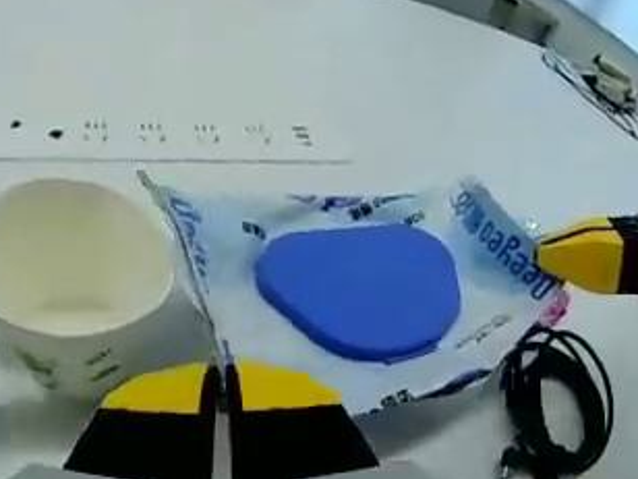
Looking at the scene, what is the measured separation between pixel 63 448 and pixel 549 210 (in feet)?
1.590

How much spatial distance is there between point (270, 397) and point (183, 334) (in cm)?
12.4

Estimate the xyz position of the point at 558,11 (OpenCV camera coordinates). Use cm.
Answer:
(143.6, -116.9, 197.0)

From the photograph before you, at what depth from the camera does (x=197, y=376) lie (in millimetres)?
105

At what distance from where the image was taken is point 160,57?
0.373m

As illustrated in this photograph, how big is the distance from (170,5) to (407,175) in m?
0.361

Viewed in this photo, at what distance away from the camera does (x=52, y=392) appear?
0.159 meters

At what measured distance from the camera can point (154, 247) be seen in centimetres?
14.4

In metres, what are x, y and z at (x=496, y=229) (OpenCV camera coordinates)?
(0.099, -0.003, 0.231)

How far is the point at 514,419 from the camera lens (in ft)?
0.780

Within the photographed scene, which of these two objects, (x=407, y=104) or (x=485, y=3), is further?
(x=485, y=3)

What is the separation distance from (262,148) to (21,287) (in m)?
0.241

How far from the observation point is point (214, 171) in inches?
11.65

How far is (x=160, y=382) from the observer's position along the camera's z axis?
9.8 cm

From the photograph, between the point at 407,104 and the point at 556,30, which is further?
the point at 556,30

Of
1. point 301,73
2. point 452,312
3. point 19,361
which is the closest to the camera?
point 19,361

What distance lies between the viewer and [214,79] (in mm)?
376

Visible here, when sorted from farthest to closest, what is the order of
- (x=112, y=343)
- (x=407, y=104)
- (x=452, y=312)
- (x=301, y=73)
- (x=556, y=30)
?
1. (x=556, y=30)
2. (x=407, y=104)
3. (x=301, y=73)
4. (x=452, y=312)
5. (x=112, y=343)

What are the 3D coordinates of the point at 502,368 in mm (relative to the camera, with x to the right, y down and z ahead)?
(127, 89, 272)

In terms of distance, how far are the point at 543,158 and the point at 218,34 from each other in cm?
45.5

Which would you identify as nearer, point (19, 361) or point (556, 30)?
point (19, 361)

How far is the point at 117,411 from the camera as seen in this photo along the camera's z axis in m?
0.084

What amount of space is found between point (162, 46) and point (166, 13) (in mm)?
97
